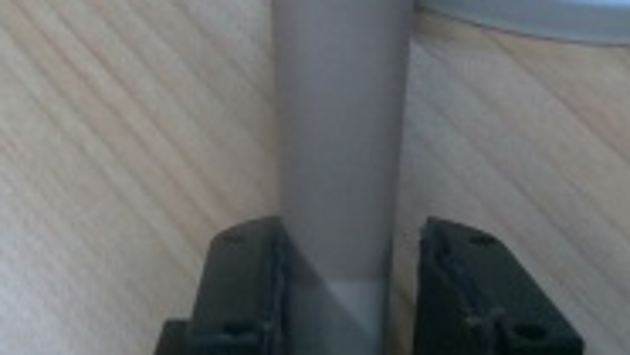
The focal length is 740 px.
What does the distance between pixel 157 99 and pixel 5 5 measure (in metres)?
0.032

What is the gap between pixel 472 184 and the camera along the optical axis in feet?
0.406

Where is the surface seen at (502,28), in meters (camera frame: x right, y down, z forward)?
(0.032, -0.025, 0.131)

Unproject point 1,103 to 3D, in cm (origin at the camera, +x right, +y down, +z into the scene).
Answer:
(-5.3, -1.3, 12.3)

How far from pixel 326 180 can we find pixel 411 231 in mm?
37

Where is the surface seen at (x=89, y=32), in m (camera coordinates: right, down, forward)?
(-0.039, -0.025, 0.128)

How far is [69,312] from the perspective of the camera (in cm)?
11.4

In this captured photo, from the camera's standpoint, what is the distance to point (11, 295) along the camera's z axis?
0.373 feet

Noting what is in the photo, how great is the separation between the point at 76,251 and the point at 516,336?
7.3 centimetres

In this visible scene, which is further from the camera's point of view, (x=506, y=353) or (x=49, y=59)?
(x=49, y=59)

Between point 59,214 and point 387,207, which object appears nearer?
point 387,207

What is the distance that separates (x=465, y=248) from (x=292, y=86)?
28 millimetres

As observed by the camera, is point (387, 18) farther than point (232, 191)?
No

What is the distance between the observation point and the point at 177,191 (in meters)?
0.120

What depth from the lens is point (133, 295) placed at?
11.5 centimetres

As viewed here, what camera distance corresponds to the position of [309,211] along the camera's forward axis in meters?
0.088

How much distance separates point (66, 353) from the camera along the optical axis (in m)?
0.112

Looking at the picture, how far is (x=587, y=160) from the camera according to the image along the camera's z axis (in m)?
0.126

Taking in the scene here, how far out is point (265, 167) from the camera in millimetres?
123

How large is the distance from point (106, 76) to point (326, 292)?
6.1cm

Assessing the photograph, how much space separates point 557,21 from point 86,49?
0.079 metres
